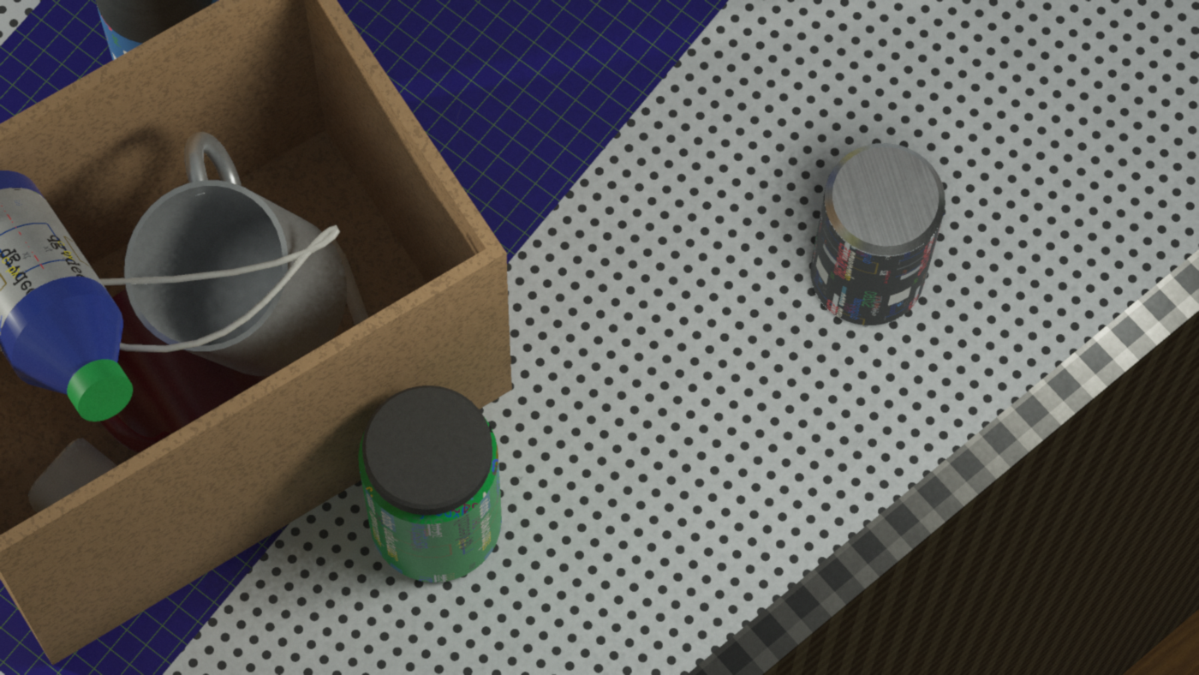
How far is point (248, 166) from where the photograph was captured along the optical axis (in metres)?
2.039

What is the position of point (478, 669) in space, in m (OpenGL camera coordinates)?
(-0.067, -0.184, -1.956)

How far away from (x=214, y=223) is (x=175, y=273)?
0.035 metres

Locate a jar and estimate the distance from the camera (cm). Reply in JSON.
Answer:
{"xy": [431, 483], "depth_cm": 184.4}

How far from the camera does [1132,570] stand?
210.6 cm

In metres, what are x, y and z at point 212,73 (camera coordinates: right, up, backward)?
(-0.208, 0.142, -1.901)

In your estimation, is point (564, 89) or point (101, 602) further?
point (564, 89)

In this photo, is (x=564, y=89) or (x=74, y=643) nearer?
(x=74, y=643)

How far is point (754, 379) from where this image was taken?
2013mm

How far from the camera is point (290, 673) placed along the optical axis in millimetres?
1954

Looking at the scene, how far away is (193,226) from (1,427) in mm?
189

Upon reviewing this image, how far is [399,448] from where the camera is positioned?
6.071 ft

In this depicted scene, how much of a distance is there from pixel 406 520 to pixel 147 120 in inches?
10.25

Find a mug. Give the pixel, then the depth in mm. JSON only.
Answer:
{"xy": [227, 241], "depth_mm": 1934}

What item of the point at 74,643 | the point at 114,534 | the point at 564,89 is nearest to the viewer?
the point at 114,534

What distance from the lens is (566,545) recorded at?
198.0 centimetres

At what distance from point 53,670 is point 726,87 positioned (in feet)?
1.691

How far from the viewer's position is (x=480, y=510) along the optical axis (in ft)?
6.156

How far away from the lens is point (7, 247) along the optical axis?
1.803 meters
